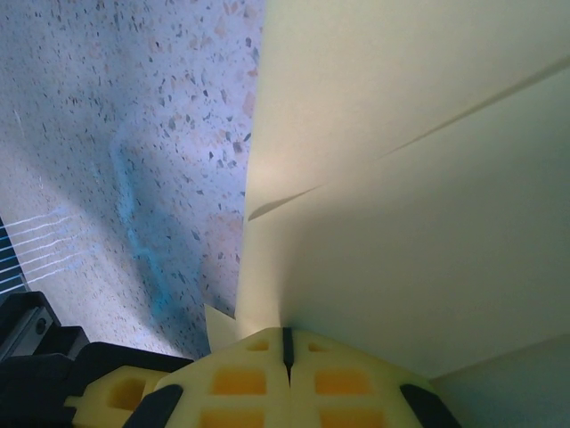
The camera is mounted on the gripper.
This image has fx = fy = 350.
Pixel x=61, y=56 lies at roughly 142 mm from the camera.
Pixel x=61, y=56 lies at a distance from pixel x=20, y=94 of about 92 mm.
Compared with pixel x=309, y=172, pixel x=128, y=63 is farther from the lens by 36 mm.
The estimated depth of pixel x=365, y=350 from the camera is 75 mm.
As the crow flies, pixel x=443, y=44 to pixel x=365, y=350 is 60 mm.
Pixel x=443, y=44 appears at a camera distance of 47 mm.
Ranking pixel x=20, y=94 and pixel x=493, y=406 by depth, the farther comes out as pixel x=20, y=94.
